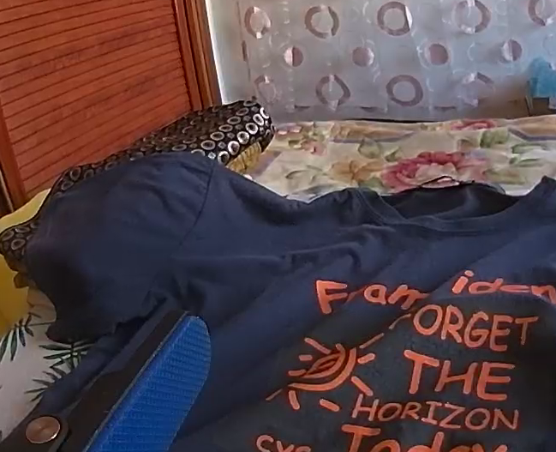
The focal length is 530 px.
How far away does the surface at (333,54) sit from the point where this was shot? Answer in centimetres. Roughly is fine. Number only. Answer: 227
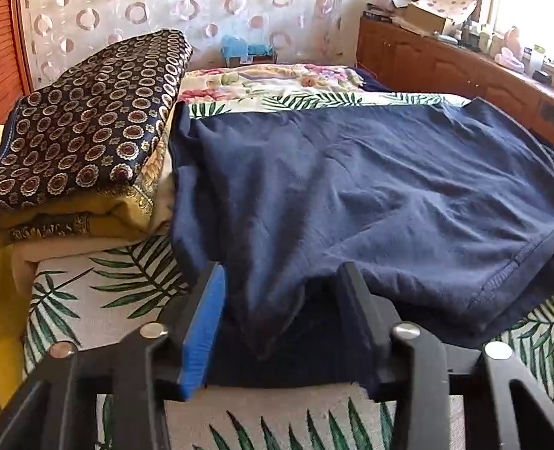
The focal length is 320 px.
How far away does the surface at (276,444) sit from the point where this was shot? Answer in centimetres. Roughly is fine. Number only. Answer: 12
